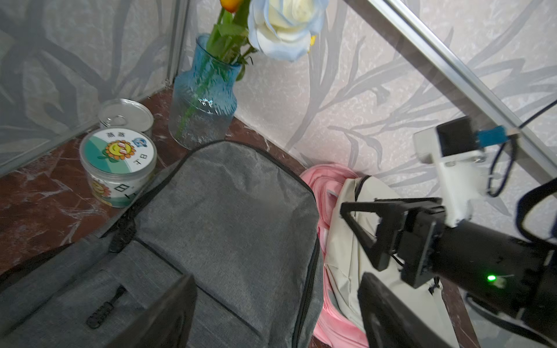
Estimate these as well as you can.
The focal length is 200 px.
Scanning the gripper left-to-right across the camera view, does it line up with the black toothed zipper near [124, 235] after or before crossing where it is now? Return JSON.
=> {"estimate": "before"}
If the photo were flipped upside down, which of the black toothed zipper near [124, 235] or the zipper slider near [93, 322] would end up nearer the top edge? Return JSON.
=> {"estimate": "the zipper slider"}
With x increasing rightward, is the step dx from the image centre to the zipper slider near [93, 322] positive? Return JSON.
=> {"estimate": "no"}
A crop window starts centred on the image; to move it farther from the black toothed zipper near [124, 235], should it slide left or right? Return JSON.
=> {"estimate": "right"}
